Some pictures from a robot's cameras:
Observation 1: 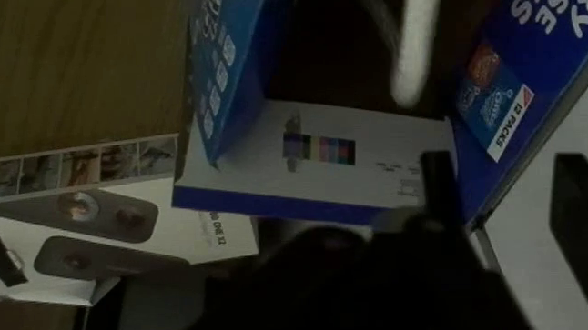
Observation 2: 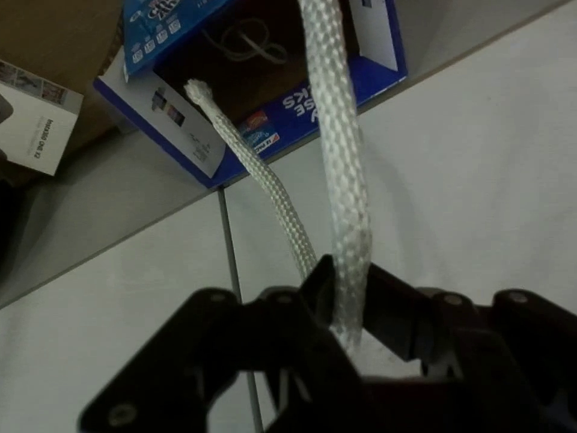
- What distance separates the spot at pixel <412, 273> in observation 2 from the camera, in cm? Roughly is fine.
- 32 cm
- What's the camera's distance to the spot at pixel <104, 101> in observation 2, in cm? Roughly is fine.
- 63 cm
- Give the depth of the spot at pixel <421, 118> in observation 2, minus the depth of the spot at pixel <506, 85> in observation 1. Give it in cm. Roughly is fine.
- 7 cm
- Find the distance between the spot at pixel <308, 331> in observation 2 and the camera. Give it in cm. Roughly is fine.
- 10 cm
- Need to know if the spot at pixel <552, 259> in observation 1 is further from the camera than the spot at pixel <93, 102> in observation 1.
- nope
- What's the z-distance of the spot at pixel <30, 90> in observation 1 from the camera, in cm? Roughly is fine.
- 57 cm
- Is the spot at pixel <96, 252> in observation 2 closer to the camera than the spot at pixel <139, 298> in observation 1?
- yep
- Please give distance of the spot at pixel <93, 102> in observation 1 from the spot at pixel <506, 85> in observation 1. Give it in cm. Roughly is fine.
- 37 cm
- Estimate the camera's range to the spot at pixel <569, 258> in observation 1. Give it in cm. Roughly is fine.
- 16 cm
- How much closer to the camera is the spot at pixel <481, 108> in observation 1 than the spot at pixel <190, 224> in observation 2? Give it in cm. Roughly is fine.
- 10 cm
